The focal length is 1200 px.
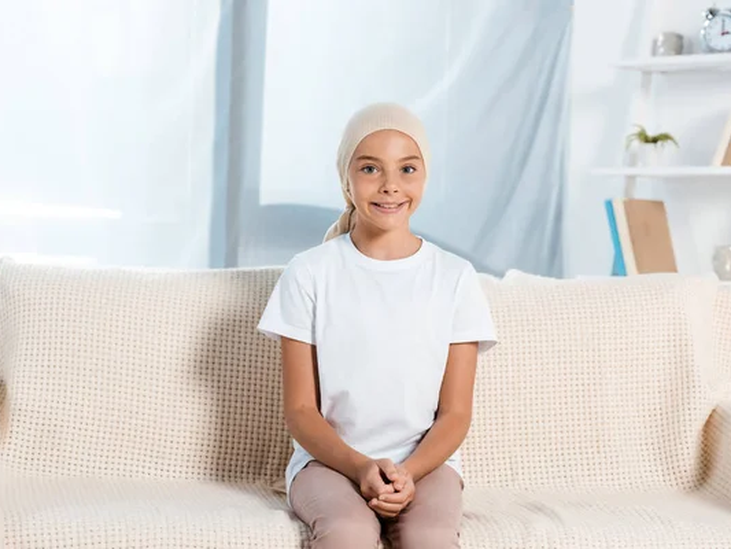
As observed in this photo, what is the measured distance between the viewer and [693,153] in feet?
11.8

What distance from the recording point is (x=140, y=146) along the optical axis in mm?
3233

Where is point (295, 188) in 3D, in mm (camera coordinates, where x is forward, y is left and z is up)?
(3418, 199, 244)

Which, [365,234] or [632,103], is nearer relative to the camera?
[365,234]

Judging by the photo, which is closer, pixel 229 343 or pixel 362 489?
pixel 362 489

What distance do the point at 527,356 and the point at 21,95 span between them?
1.66m

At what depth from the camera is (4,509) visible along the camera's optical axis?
1664mm

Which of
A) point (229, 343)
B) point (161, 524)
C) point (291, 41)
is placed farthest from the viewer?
point (291, 41)

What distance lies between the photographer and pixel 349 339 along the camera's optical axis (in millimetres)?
1807

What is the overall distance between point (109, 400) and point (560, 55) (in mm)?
2271

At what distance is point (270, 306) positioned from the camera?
6.06 ft

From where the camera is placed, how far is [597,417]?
6.80ft

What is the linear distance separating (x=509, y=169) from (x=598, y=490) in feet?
6.10

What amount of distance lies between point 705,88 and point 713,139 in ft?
0.51

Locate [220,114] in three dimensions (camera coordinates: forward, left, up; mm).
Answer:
(3325, 403, 443)

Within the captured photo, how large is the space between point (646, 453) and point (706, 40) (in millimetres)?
1736

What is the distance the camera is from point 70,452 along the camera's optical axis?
6.45 ft

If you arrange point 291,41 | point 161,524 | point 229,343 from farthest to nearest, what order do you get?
1. point 291,41
2. point 229,343
3. point 161,524

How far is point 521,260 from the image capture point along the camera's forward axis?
3810mm

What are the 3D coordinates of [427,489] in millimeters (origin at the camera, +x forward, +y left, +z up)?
(1714, -88, -306)

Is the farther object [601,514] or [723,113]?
[723,113]

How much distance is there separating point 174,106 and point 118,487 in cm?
159

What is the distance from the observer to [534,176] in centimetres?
379
